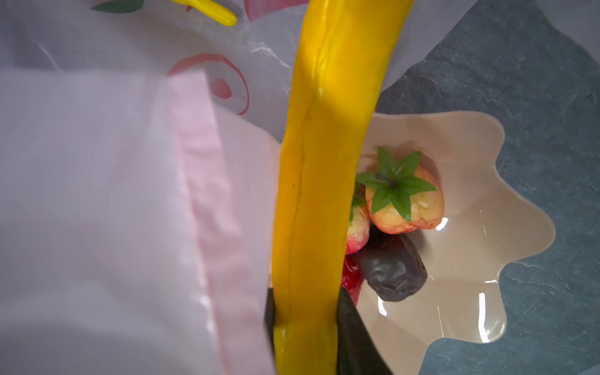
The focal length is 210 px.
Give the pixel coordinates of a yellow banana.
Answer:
(324, 162)

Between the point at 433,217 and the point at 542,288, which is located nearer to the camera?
the point at 433,217

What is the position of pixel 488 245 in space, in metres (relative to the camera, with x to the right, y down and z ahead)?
(0.152, 0.049, 0.172)

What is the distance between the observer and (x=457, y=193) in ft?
0.539

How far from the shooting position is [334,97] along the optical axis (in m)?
0.068

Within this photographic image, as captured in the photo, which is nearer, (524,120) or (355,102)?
(355,102)

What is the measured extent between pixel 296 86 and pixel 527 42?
8.44 inches

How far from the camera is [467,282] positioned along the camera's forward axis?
0.191 m

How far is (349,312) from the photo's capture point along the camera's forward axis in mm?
76

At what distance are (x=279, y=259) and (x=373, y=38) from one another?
7.6 centimetres

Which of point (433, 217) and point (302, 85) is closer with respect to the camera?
point (302, 85)

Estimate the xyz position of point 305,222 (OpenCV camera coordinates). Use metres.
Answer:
(0.001, 0.014, 0.075)

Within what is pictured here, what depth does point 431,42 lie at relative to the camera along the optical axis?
0.165 m

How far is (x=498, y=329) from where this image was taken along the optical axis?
0.587ft

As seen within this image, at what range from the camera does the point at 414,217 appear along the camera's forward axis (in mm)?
148

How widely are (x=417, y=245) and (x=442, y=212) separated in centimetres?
7.6

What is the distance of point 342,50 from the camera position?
0.064 meters

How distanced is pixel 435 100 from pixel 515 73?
0.212 ft
